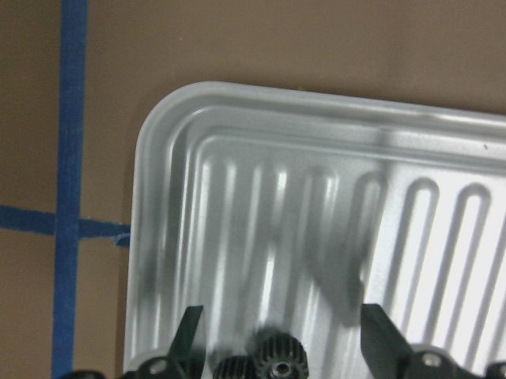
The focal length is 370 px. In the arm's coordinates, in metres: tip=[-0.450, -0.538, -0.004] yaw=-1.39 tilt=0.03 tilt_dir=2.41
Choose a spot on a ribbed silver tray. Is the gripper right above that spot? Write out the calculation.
Ribbed silver tray: at (237, 198)
Where the gripper would land: (281, 321)
Gap right in the picture ≈ -0.017 m
Gap up in the picture ≈ 0.056 m
Picture right, in the arm's axes = (cos(yaw), sin(yaw)) = (cos(-1.39), sin(-1.39)) = (0.180, -0.984)
Picture up, in the arm's axes = (-sin(yaw), cos(yaw)) = (0.984, 0.180)
Move = gap right · picture right + gap up · picture up = -0.017 · (0.180, -0.984) + 0.056 · (0.984, 0.180) = (0.052, 0.027) m
New position = tip + move = (-0.450, -0.538) + (0.052, 0.027) = (-0.398, -0.511) m
Distance to move = √(0.052² + 0.027²) = 0.059 m
Lined up (within 0.02 m)? 0.059 ≥ 0.02, so no
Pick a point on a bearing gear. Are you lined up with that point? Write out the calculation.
Bearing gear: at (277, 362)
Where the gripper would land: (281, 321)
Gap right in the picture ≈ -0.003 m
Gap up in the picture ≈ -0.011 m
Picture right, in the arm's axes = (cos(yaw), sin(yaw)) = (cos(-1.39), sin(-1.39)) = (0.180, -0.984)
Picture up, in the arm's axes = (-sin(yaw), cos(yaw)) = (0.984, 0.180)
Move = gap right · picture right + gap up · picture up = -0.003 · (0.180, -0.984) + (-0.011) · (0.984, 0.180) = (-0.011, 0.001) m
New position = tip + move = (-0.450, -0.538) + (-0.011, 0.001) = (-0.461, -0.537) m
Distance to move = √((-0.011)² + 0.001²) = 0.011 m
Lined up (within 0.02 m)? 0.011 < 0.02, so yes
